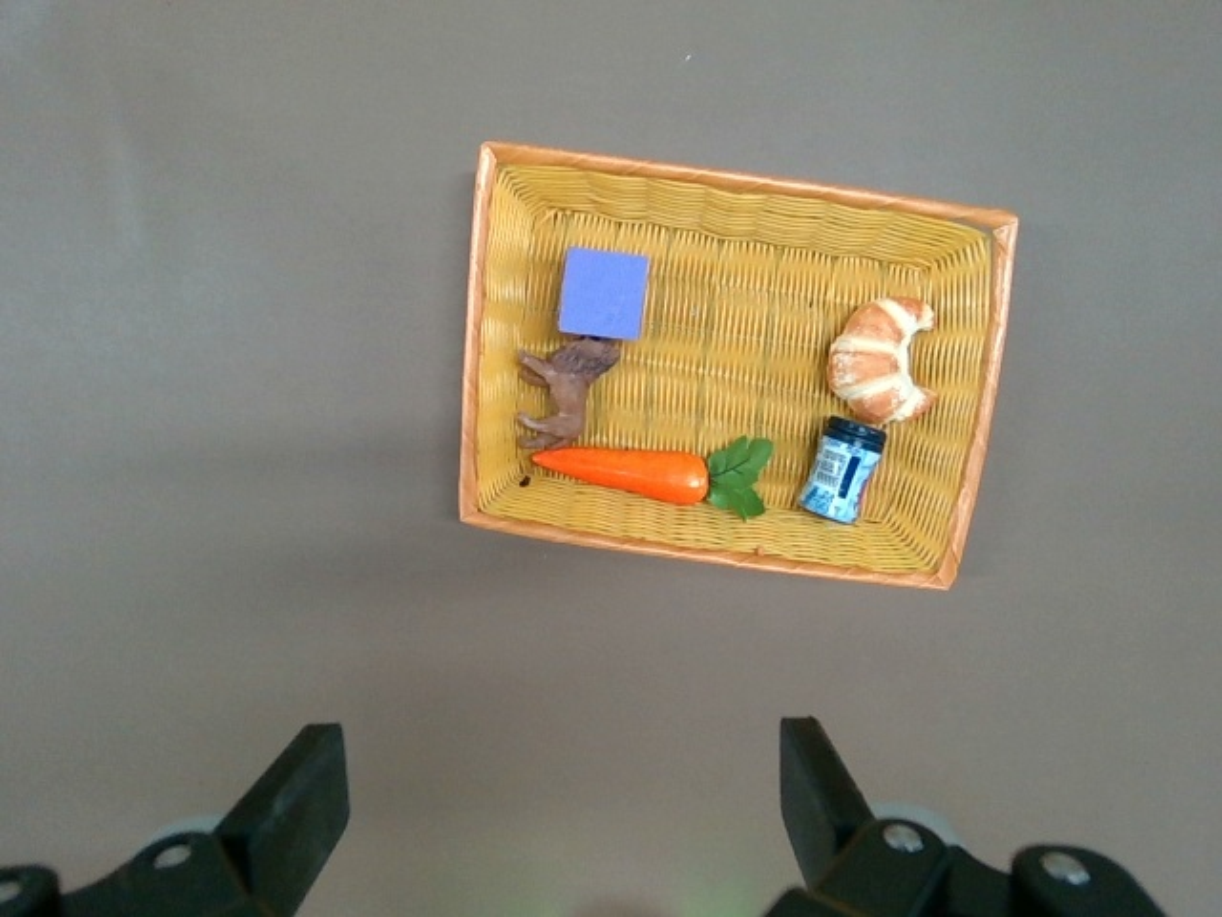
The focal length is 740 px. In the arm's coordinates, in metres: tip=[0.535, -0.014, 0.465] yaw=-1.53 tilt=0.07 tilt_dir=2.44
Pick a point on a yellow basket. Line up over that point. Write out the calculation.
Yellow basket: pixel (736, 182)
Going straight down, the gripper lands at: (621, 442)
Offset right in the picture ≈ 0.083 m
Offset up in the picture ≈ 0.194 m
Picture right, in the arm's axes = (cos(yaw), sin(yaw)) = (cos(-1.53), sin(-1.53)) = (0.041, -0.999)
Picture up, in the arm's axes = (-sin(yaw), cos(yaw)) = (0.999, 0.041)
Move = offset right × picture right + offset up × picture up = 0.083 × (0.041, -0.999) + 0.194 × (0.999, 0.041) = (0.197, -0.075) m
Goal = tip + move = (0.535, -0.014) + (0.197, -0.075) = (0.732, -0.089) m
Length of the move = √(0.197² + (-0.075)²) = 0.211 m
Lined up before moving (within 0.02 m)? 0.211 ≥ 0.02, so no
